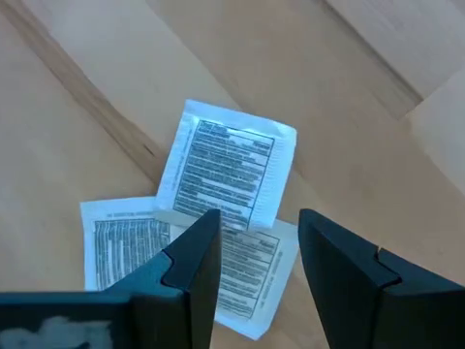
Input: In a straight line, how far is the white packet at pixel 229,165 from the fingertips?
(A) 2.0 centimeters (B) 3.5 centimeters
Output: B
